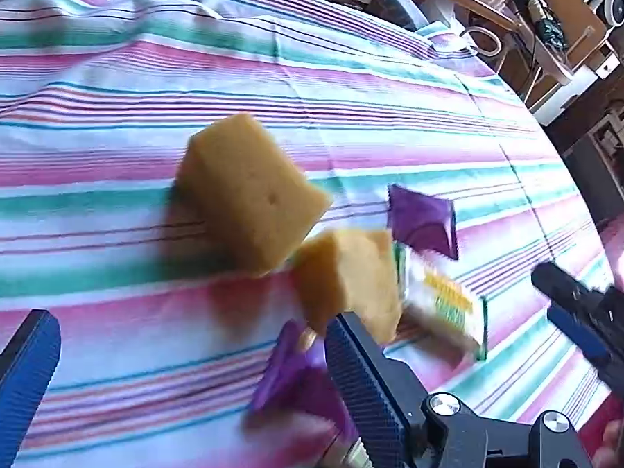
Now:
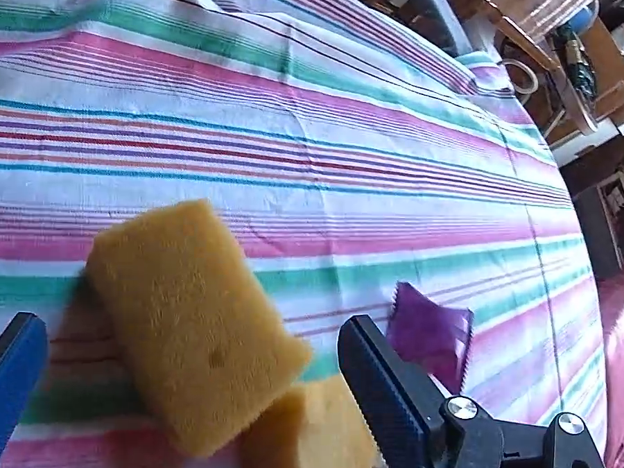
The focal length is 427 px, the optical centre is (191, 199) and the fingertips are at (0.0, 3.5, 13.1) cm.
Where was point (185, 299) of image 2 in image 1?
[247, 167]
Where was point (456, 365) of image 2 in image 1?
[447, 240]
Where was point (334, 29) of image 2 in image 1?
[307, 22]
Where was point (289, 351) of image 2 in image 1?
[320, 198]
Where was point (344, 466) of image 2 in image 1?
[378, 290]
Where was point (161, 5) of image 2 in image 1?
[187, 20]
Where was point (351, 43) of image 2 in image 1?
[322, 30]
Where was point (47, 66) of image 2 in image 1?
[121, 65]
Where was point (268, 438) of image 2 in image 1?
[316, 267]
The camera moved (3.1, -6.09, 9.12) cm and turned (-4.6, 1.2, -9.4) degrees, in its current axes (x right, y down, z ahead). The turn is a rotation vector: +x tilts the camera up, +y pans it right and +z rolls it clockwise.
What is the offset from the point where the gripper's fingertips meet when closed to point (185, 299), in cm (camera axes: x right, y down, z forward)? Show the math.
Same point in image 1: (247, 167)
Lens distortion: small
With the camera's turn undone = (247, 167) rotated by (4.6, -1.2, 9.4) degrees = (246, 141)
Shift in y = 141 - 299 = -158 px
Pixels from centre = 141 - 199 = -58 px
Depth = (focal length × move down - pixels from centre × move ahead) / shift = (427 × (-6.09) - (-58) × 9.12) / (-158) = (-2600.43 - (-528.96)) / (-158) = -2071.47 / (-158) = 13.1 cm
Right of the camera = (x - centre x) × depth / focal length = (185 - 191) × 13.1 / 427 = -0.2 cm
Down from the camera = (y - centre y) × depth / focal length = (299 - 199) × 13.1 / 427 = 3.1 cm
Offset = (right, down, depth) - fingertips = (-0.2, 3.1, 13.1) - (0.0, 3.5, 13.1) = (-0.2, -0.4, 0.0) cm
If I closed now, would that point be between the fingertips? yes
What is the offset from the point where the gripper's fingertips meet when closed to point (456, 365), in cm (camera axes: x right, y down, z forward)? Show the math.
Same point in image 1: (447, 240)
Lens distortion: too large to triangulate
Depth by eye ≈ 19.8 cm
Right of the camera ≈ 15.3 cm
Down from the camera ≈ 9.6 cm
Offset = (right, down, depth) - fingertips = (15.3, 9.6, 19.8) - (0.0, 3.5, 13.1) = (15.3, 6.1, 6.7) cm
If I closed now, would that point be between the fingertips? no
